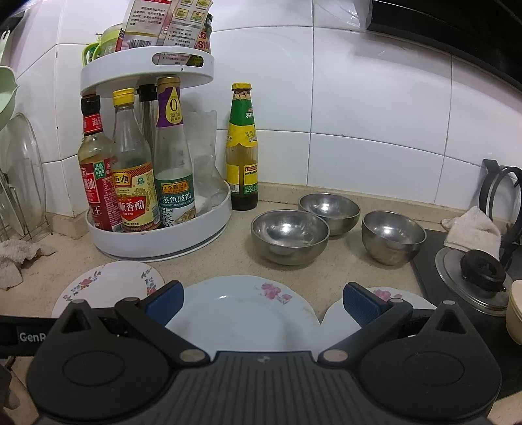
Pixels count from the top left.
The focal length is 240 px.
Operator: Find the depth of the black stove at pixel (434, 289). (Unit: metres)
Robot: 0.291 m
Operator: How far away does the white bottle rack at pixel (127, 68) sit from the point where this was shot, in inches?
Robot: 9.2 in
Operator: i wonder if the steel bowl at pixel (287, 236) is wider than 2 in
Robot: Yes
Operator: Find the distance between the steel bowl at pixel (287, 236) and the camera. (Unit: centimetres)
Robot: 38.5 cm
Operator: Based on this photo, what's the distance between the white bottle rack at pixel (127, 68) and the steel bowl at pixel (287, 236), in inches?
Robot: 13.7 in
